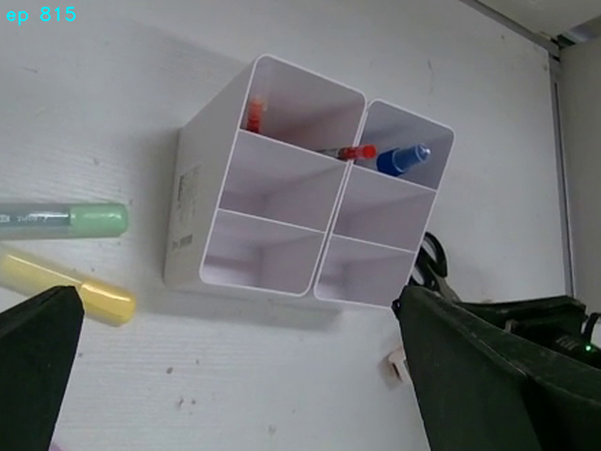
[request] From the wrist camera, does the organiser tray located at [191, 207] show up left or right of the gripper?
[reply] left
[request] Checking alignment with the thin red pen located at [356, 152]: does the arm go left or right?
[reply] right
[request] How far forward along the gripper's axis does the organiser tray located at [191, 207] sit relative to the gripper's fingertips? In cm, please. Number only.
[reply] 18.7
